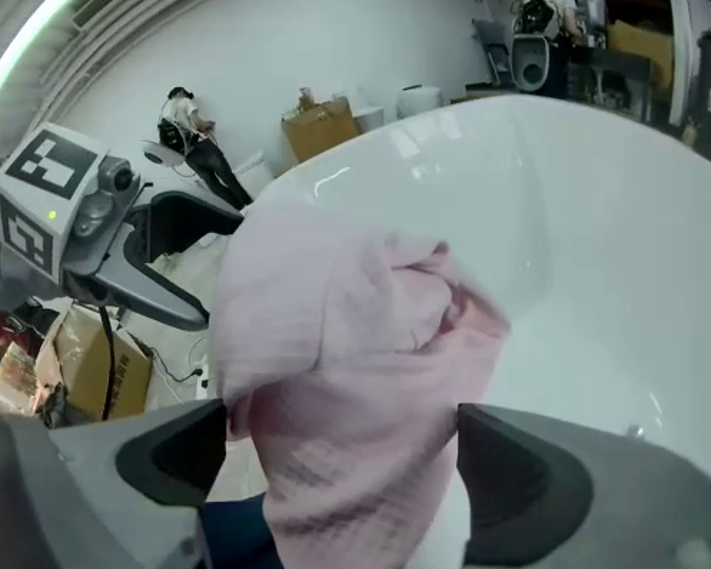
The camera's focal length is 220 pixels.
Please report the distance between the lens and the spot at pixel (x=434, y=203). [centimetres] 44.3 centimetres
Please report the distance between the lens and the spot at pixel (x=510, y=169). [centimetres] 43.7 centimetres
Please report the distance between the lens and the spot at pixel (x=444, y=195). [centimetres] 44.1 centimetres
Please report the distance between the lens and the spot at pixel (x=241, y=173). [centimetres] 180.6 centimetres
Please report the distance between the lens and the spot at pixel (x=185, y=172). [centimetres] 201.7 centimetres
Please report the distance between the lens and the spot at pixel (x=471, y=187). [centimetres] 44.3 centimetres
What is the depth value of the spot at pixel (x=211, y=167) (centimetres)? 177.1 centimetres
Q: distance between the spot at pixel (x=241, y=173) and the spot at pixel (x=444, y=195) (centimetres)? 206.5 centimetres
